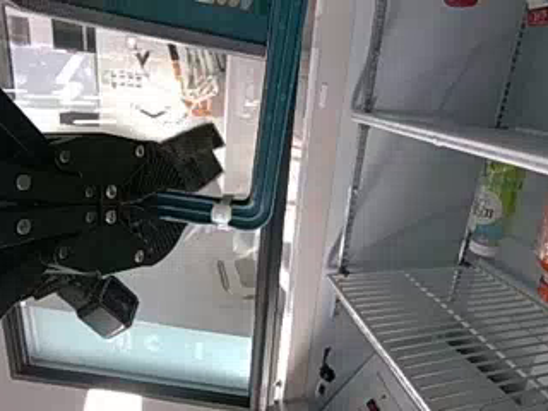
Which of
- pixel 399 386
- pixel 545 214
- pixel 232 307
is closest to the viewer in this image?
pixel 545 214

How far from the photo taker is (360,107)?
583 mm

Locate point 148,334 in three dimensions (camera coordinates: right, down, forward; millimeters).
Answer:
(-275, 286, 840)

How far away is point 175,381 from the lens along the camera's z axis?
880 millimetres

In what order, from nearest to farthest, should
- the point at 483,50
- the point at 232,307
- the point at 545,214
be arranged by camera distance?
the point at 545,214 < the point at 483,50 < the point at 232,307

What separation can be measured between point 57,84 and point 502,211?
75.1 centimetres

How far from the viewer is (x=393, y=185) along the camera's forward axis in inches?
25.47

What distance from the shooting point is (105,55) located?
65.3cm

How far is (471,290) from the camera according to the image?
74.9 centimetres

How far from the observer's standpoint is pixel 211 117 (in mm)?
693

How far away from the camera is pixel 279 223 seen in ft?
2.199

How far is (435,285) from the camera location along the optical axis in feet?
2.371

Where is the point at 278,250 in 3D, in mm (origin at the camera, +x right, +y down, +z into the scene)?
(9, 85, 695)

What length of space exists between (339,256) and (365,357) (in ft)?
0.862

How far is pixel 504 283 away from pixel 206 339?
630mm

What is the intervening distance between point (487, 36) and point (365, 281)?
48.1cm

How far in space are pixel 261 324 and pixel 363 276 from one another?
0.228 metres

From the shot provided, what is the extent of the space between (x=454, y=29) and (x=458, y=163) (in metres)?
0.230

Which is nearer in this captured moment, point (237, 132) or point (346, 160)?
point (346, 160)

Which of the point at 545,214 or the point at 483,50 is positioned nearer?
the point at 545,214

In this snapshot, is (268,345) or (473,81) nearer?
(473,81)

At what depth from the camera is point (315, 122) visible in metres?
0.576

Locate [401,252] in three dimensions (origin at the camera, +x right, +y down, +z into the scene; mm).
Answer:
(247, 91, 701)
